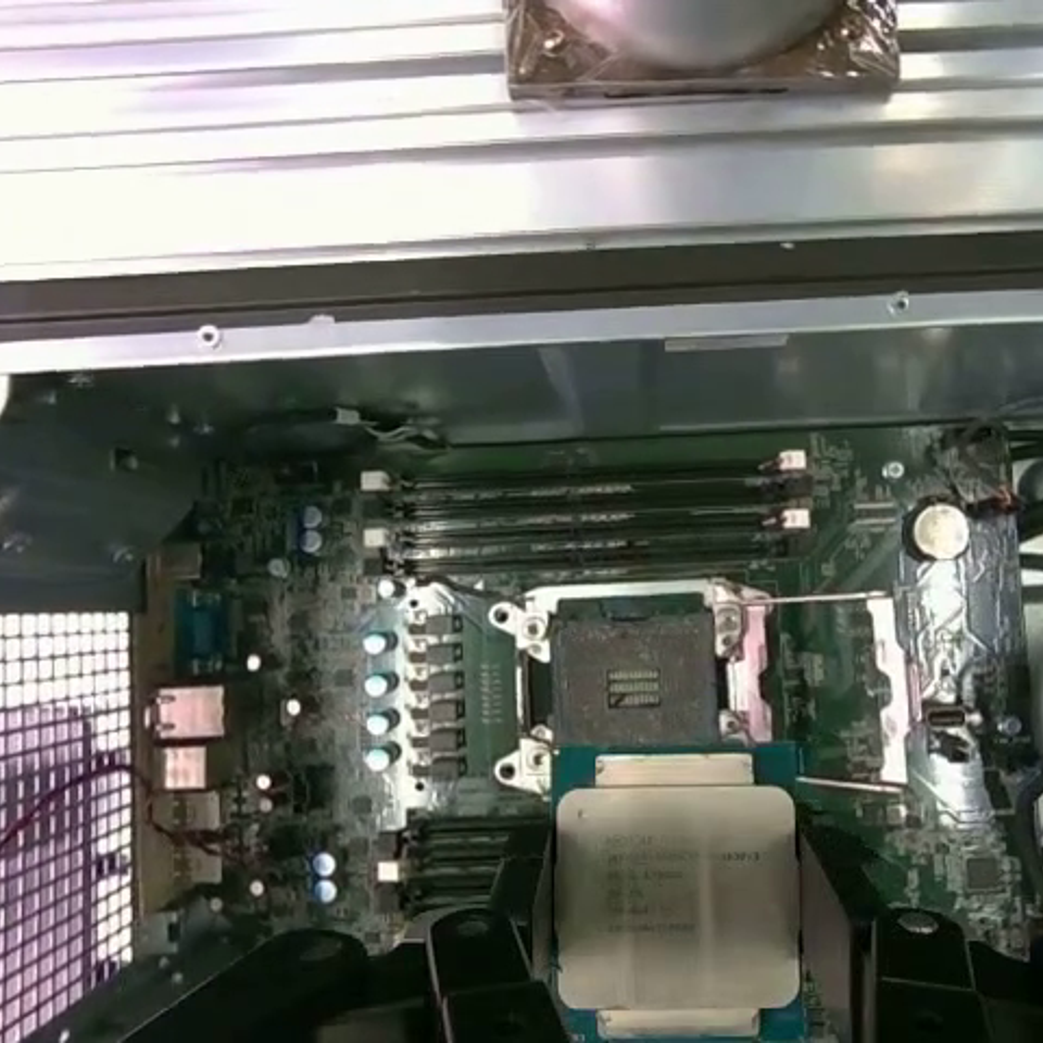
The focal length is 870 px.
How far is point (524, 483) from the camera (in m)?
0.32
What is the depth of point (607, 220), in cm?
34.9
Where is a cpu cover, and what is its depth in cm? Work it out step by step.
Location: (570, 48)
Opposite edges: (507, 49), (898, 49)
Apparent size = 898 - 507 = 391 px
Real size ~ 15.7 cm
Depth = focal length * real size / apparent size = 870 * 15.7 / 391 = 34.9 cm
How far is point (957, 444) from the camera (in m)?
0.32
